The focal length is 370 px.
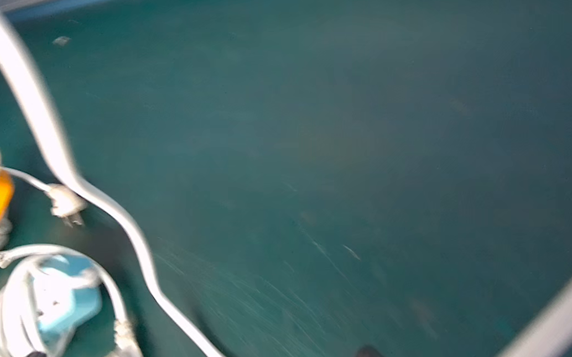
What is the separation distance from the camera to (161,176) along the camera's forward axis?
38.2 centimetres

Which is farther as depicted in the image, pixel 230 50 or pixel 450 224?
pixel 230 50

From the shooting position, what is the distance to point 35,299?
0.966 ft

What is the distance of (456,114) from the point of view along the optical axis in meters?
0.329

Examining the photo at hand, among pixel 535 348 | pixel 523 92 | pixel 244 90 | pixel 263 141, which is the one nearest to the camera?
pixel 535 348

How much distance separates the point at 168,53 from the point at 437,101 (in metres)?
0.304

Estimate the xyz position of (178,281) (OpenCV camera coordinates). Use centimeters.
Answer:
(-10.1, 8.8, 33.3)

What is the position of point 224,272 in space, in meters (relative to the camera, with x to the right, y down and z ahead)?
(-0.056, 0.077, 0.326)

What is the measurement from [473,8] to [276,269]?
263mm

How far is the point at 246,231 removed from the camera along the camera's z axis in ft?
1.098

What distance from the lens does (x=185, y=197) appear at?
0.364m

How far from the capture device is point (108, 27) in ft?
1.682

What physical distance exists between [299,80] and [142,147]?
0.611 ft

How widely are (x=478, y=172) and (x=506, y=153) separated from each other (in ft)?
0.070

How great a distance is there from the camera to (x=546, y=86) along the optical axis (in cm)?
32.0

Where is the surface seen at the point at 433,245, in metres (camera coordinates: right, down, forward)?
(0.097, 0.043, 0.297)

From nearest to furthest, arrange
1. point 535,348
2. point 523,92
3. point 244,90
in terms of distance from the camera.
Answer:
1. point 535,348
2. point 523,92
3. point 244,90

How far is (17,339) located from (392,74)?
39.4 cm

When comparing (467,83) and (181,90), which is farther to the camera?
(181,90)

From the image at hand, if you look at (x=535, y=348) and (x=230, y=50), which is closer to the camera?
(x=535, y=348)

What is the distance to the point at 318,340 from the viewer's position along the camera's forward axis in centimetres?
29.0

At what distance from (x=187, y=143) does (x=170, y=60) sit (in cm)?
12.5

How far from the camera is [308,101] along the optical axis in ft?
1.208
